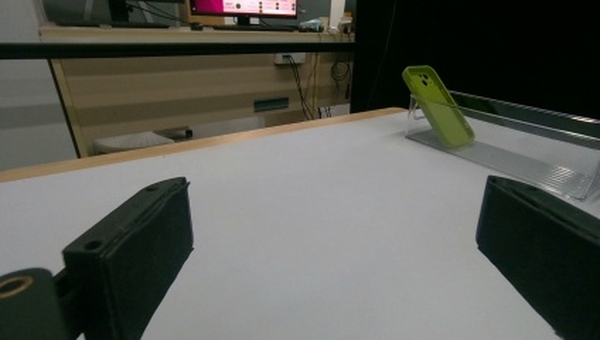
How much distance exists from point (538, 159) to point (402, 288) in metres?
0.280

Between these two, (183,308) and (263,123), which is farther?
(263,123)

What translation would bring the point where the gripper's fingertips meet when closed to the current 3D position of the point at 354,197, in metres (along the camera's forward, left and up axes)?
(0.225, -0.050, -0.023)

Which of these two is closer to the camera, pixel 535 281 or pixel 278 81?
pixel 535 281

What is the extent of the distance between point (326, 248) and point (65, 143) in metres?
1.369

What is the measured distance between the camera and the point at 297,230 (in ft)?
0.928

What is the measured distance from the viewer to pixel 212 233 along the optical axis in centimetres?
27.5

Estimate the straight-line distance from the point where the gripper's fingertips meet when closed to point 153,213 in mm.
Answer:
61

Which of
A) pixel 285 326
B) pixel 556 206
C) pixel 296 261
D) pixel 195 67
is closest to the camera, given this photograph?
pixel 556 206

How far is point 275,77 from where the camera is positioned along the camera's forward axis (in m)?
1.630

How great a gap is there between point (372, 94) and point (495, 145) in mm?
1244

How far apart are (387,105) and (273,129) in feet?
3.888

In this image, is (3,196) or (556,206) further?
(3,196)

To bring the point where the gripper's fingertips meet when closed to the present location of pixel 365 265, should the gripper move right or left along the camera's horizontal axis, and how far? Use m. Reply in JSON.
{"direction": "right", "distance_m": 0.042}

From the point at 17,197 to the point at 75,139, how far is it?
3.711 feet

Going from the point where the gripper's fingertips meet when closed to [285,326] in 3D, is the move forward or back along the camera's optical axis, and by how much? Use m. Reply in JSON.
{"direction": "forward", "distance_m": 0.078}

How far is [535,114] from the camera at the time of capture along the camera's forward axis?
0.436m

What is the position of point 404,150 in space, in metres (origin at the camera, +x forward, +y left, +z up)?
(0.468, -0.158, 0.029)

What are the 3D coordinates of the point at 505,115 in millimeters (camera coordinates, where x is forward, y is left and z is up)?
(460, -310, 82)

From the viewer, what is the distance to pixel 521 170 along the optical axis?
1.274 ft

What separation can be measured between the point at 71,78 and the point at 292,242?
1.324 metres

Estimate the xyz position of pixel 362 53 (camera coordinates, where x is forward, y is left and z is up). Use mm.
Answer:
(1552, -315, 592)

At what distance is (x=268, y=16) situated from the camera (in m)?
1.835

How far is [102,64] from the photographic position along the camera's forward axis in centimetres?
120.4

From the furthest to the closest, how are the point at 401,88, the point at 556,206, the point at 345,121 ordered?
the point at 401,88
the point at 345,121
the point at 556,206

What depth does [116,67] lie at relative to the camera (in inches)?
48.48

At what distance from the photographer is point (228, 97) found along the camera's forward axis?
5.051ft
